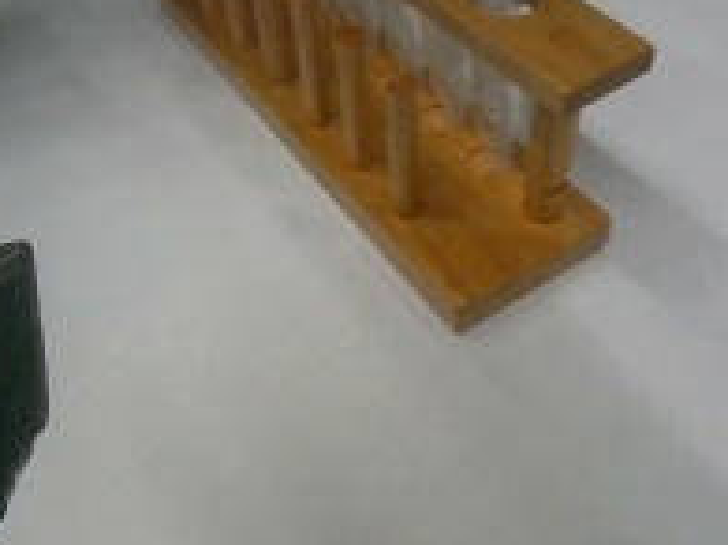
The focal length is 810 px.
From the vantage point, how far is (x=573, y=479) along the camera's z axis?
238 millimetres

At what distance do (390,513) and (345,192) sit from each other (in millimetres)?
116

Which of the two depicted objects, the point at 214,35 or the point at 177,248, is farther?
the point at 214,35

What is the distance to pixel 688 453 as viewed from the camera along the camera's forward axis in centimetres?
24.1

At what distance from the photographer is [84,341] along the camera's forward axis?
0.28 metres

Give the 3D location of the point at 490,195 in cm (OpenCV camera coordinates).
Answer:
(4.5, -2.7, 28.9)

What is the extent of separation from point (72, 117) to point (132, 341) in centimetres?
12.9

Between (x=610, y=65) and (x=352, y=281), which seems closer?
(x=610, y=65)

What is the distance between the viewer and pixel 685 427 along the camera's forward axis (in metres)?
0.25

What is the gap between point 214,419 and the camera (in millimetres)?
254

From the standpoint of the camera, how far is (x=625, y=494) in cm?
23.5

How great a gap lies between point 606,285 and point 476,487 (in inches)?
3.48

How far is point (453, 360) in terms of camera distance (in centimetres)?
26.5

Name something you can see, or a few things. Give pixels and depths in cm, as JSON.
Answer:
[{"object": "rack", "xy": [442, 210], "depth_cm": 28.6}]

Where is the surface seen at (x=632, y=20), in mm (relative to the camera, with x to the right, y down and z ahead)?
(126, -119, 377)

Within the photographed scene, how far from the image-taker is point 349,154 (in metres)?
0.30

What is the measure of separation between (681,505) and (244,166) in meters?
0.20

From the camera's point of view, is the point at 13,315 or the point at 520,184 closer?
the point at 13,315
